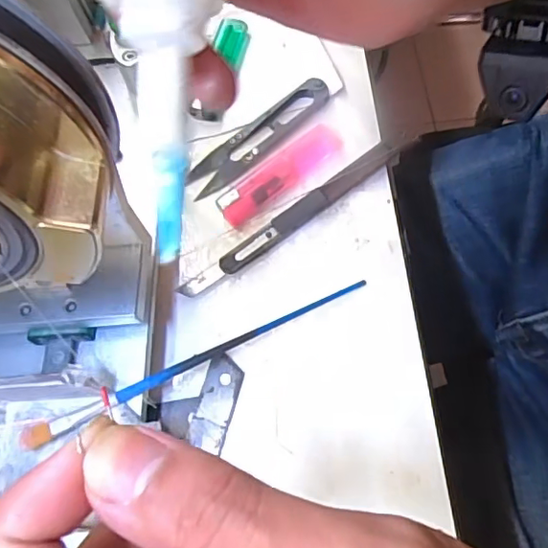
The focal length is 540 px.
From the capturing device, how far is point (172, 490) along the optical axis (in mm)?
107

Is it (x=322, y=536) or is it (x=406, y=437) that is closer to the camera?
(x=322, y=536)

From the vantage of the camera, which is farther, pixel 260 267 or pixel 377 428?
pixel 260 267

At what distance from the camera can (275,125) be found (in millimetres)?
313

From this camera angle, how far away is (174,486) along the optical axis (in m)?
0.108

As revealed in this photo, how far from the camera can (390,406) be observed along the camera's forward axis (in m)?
0.249

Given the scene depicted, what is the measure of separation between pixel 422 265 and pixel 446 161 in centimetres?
9.0

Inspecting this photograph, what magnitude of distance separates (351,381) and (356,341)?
0.019m

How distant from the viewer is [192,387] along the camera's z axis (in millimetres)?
262

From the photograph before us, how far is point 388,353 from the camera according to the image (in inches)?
10.11

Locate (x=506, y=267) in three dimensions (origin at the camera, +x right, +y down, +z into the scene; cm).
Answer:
(16.6, -0.5, 37.8)

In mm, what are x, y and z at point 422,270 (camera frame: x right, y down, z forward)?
(127, -3, 455)

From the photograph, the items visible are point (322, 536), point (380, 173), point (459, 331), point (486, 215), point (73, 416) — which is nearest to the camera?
point (322, 536)

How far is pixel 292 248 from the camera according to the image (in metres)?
0.285

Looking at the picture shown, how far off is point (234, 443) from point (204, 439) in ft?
0.044

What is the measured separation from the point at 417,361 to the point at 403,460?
4.3 cm

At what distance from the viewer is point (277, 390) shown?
259mm

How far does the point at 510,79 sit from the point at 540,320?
0.190 meters

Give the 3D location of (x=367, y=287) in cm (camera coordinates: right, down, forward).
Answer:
(4.7, 0.7, 27.1)

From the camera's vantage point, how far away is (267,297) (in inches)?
10.83

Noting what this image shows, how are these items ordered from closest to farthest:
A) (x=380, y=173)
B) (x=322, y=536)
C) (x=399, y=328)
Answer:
1. (x=322, y=536)
2. (x=399, y=328)
3. (x=380, y=173)

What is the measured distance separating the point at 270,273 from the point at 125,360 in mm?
81

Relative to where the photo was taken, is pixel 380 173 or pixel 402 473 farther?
pixel 380 173
